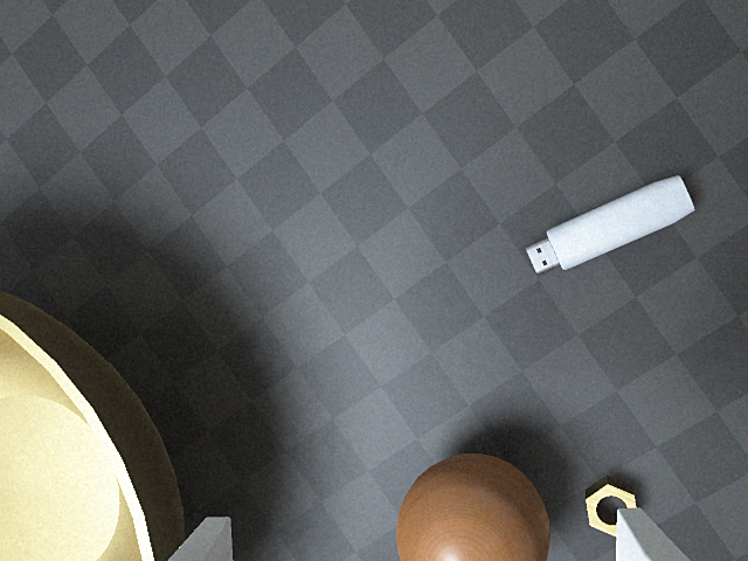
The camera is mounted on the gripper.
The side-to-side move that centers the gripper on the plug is 4.8 centimeters right.
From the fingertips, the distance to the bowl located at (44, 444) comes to 15.8 centimeters.
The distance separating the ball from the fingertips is 3.9 centimeters.
